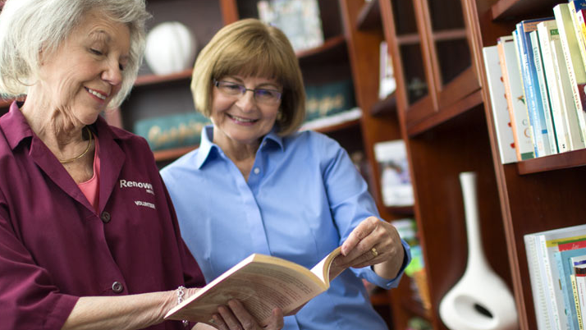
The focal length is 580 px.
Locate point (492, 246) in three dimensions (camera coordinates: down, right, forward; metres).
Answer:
(0.28, 0.68, 1.97)

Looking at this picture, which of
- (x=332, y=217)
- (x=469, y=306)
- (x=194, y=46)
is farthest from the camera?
(x=194, y=46)

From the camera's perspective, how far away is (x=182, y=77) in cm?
307

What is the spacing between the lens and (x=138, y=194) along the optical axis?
1256mm

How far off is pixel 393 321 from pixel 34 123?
2260mm

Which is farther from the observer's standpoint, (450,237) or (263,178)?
(450,237)

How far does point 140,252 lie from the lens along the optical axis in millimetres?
1196

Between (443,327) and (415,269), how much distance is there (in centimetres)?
53

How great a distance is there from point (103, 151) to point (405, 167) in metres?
1.62

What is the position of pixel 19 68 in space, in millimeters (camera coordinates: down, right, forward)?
(-195, -552, 1200)

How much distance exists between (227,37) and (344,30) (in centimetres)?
171

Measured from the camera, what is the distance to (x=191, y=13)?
11.0ft

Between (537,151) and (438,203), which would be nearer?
(537,151)

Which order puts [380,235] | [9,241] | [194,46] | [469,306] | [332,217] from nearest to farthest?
[9,241] → [380,235] → [332,217] → [469,306] → [194,46]

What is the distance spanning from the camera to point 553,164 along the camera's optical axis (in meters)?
1.18

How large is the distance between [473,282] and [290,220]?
0.72 m

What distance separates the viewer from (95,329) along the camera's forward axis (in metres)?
1.02

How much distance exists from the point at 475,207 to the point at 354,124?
1.24m

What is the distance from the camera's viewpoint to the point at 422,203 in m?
2.13

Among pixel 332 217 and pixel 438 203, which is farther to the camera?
pixel 438 203

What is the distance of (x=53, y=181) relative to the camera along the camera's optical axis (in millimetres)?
1126

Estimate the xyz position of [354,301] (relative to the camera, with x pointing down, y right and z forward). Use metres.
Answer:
(0.35, 0.16, 1.48)

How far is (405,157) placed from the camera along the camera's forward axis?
102 inches
